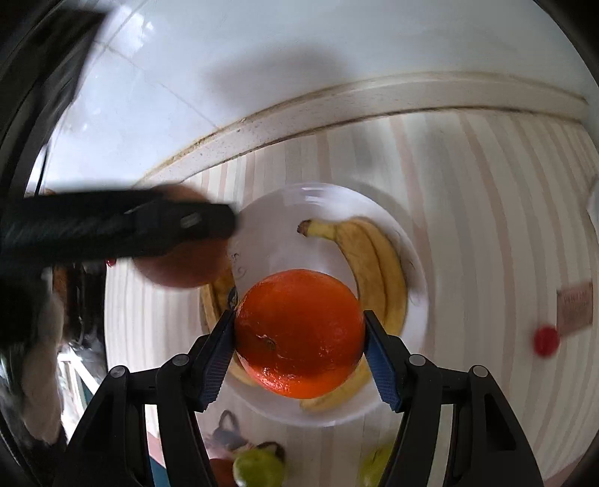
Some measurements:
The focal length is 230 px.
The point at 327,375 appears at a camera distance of 8.6 cm.
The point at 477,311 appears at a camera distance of 14.4 cm.
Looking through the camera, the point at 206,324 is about 21.5 cm away.
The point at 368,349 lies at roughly 9.4 cm from the camera.
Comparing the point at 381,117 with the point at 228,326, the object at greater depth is the point at 381,117.
